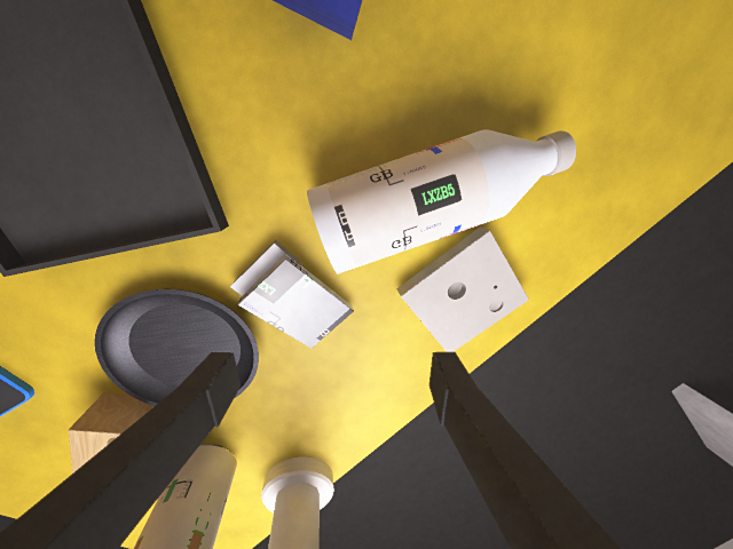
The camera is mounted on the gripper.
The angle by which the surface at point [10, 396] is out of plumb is 90°.
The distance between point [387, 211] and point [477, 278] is 5.3 inches.
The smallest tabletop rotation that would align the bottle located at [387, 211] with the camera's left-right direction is 18°.
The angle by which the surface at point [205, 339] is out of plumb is 90°.
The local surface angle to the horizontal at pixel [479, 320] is 0°.
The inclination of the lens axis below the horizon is 66°.
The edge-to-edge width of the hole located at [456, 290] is 0.7 inches.
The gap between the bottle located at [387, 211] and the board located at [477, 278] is 0.8 inches.
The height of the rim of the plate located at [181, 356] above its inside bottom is 0.4 inches.
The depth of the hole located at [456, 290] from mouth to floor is 0.3 inches.
